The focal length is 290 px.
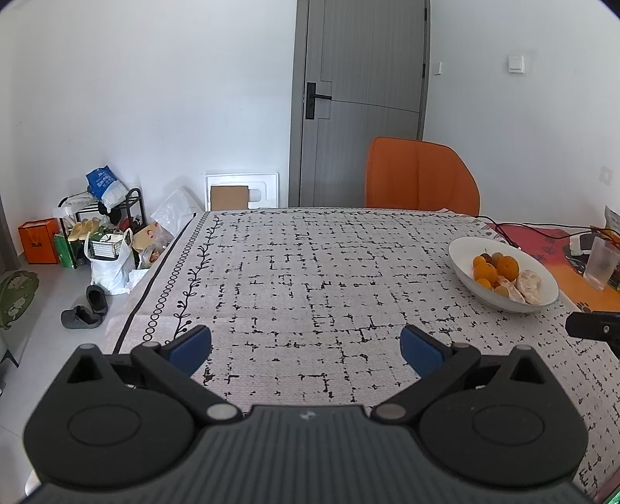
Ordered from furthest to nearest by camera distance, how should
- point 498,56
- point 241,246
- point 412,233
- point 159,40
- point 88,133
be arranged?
point 88,133 > point 159,40 > point 498,56 > point 412,233 > point 241,246

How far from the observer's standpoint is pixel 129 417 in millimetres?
49

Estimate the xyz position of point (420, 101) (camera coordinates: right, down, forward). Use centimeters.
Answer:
(74.7, -104.6, 160.0)

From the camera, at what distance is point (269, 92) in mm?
1501

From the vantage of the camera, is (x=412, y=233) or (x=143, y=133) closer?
(x=412, y=233)

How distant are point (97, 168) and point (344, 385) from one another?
209.2 centimetres

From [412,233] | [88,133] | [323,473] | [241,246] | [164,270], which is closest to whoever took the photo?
[323,473]

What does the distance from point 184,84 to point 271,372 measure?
5.844 ft

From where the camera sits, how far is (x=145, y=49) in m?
1.217

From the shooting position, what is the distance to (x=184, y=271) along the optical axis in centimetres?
38.6

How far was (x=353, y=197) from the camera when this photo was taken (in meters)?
1.883

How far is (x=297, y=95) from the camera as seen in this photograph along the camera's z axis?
1.515 metres

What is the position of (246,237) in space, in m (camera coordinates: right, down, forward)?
(-0.106, -0.038, 0.491)

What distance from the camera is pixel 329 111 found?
1.589 meters

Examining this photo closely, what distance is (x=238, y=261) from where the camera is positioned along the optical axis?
1.383 feet

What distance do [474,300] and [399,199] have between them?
0.575 metres

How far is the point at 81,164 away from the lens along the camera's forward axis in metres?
1.475

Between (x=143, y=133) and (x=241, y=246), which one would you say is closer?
(x=241, y=246)

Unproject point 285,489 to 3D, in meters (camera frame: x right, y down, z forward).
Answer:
(-0.004, 0.039, 0.038)

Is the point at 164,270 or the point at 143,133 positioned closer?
the point at 164,270

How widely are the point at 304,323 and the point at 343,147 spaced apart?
161.5 centimetres

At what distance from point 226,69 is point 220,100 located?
206mm

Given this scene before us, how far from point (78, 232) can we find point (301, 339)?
2.007m
